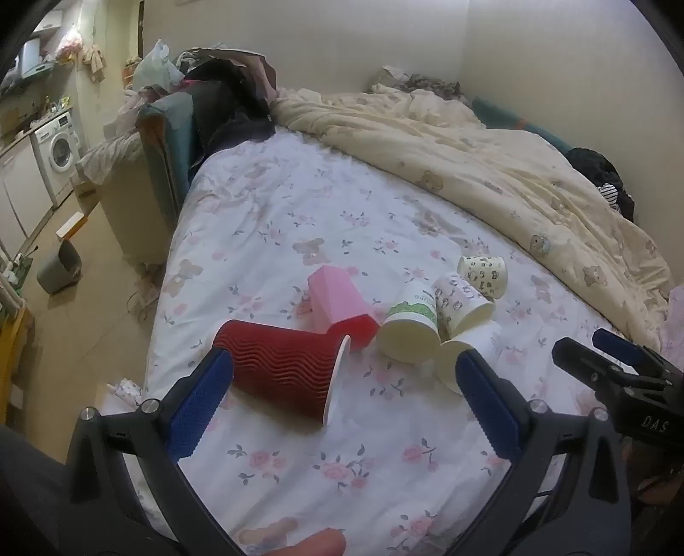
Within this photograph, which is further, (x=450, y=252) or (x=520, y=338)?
(x=450, y=252)

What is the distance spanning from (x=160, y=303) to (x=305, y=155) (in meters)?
0.535

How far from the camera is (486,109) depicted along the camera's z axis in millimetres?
1156

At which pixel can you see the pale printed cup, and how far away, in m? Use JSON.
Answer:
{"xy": [460, 306], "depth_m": 0.294}

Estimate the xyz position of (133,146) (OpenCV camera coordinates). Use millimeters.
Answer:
(-582, -356, 489)

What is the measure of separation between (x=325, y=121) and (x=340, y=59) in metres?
0.961

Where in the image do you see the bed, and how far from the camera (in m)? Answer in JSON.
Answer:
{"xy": [299, 471], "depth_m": 0.188}

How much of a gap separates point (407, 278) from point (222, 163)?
49.6 centimetres

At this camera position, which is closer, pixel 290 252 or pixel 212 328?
pixel 212 328

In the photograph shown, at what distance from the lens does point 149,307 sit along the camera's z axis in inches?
31.45

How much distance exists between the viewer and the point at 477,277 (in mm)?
358

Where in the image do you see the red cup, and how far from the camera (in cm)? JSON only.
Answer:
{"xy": [282, 372], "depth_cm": 20.0}

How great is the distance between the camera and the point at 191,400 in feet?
0.236

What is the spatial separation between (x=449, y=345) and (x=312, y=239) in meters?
0.272

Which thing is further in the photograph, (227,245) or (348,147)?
(348,147)

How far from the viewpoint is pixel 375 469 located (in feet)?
0.658

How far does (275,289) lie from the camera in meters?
0.346

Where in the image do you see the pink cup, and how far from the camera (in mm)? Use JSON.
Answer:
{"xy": [338, 306], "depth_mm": 269}

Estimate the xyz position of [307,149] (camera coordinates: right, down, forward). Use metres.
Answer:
(-0.105, -0.363, 0.698)

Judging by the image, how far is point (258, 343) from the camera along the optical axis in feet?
0.707

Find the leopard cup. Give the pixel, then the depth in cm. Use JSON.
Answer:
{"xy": [485, 274], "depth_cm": 35.4}

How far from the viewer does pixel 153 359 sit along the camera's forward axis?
0.228 meters

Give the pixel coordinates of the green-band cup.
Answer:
[413,327]
